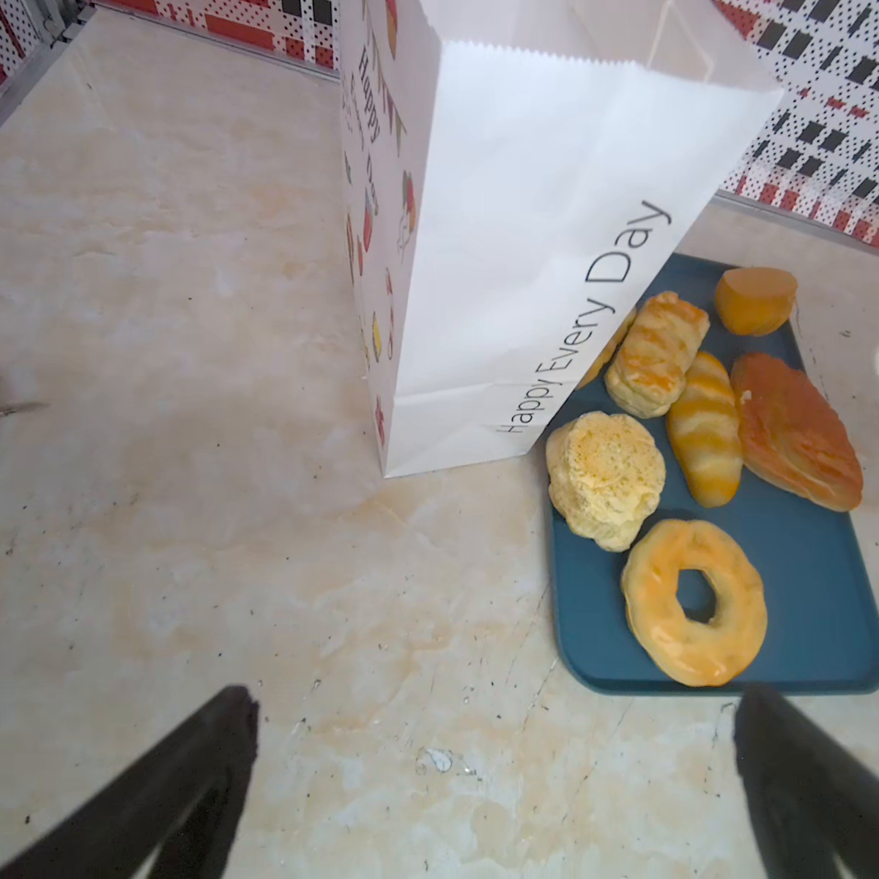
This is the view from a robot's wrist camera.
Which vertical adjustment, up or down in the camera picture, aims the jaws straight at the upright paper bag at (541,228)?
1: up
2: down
1

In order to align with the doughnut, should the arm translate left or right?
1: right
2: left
1

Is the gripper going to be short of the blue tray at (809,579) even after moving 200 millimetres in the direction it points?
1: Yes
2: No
1

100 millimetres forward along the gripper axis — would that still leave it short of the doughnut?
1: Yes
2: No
1

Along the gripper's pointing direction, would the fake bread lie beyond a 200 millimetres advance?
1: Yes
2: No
1

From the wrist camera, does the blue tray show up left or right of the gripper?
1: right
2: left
1

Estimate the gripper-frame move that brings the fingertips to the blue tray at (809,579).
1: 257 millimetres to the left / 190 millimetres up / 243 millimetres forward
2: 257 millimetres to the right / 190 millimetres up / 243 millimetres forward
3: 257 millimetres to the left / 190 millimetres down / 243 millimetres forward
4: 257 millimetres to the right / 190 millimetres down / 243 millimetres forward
4

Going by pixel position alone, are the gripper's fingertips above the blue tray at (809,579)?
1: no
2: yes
1

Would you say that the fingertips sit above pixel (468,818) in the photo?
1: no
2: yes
2

